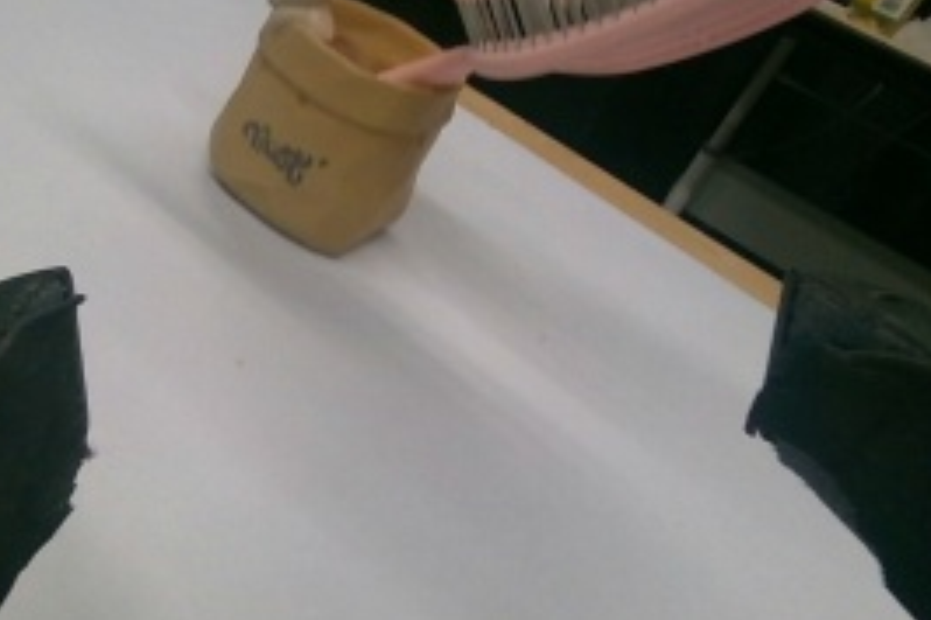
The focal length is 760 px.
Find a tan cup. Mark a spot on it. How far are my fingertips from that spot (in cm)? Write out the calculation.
Where the fingertips would meet: pixel (419, 293), depth ≈ 11.2 cm
Tan cup: pixel (320, 134), depth ≈ 27.3 cm
Forward = object depth - fingertip depth = 27.3 - 11.2 = 16.1 cm
Right of the fingertips ≈ -2.3 cm
Down from the fingertips ≈ -4.7 cm
Total distance = sqrt(forward^2 + right^2 + down^2) = sqrt(16.1^2 + (-2.3)^2 + (-4.7)^2) = 16.9 cm
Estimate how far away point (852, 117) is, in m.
1.470
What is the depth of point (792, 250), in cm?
157.1
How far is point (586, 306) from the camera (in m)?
0.341
